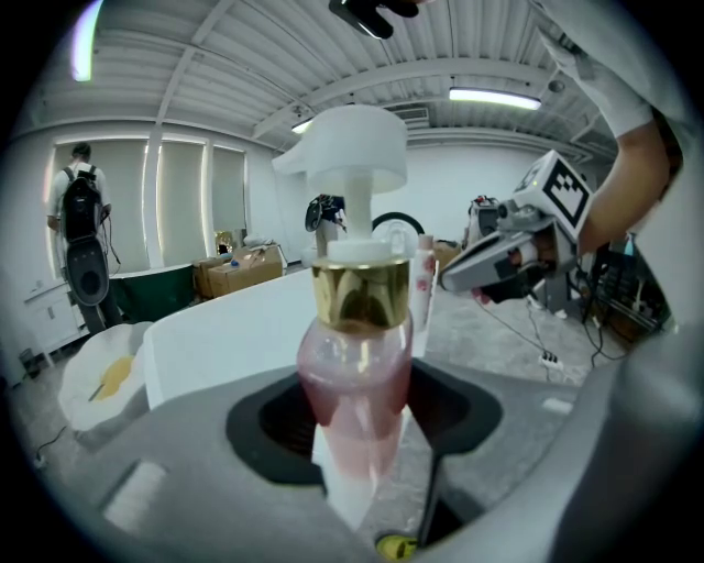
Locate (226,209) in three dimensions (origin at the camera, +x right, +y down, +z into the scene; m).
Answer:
(-2.340, -1.191, 2.339)

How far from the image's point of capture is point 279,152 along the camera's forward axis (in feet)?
9.72

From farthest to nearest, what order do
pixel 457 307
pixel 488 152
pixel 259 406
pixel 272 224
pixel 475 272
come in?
pixel 272 224 → pixel 488 152 → pixel 457 307 → pixel 475 272 → pixel 259 406

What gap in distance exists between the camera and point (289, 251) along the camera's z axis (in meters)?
3.75

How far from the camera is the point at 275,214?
325.5 centimetres

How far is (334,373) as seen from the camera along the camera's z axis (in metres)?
0.07

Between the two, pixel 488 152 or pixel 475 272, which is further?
pixel 488 152

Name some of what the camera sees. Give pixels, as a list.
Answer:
- bottle (354, 375)

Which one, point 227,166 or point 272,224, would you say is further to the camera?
point 272,224

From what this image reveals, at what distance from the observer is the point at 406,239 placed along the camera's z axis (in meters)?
3.09

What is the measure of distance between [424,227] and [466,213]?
80.4 cm

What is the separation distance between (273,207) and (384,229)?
7.858ft

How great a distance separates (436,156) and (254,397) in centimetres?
354.1

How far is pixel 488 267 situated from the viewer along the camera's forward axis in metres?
0.13

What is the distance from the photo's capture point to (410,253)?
10.227ft

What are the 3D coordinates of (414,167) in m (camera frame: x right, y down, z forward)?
(1.010, -2.016, 2.649)

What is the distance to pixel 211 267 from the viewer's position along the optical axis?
5.508 ft

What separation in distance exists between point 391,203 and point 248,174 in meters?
2.83
